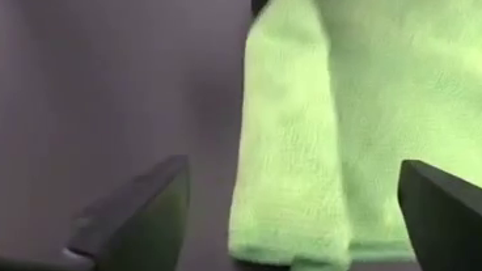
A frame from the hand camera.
**Question:** In the wrist cam view, is the towel seen at (290, 241) up or down from where the gripper points, and by how much? Answer in mm. Digits only. Count up as positive.
**Answer:** -46

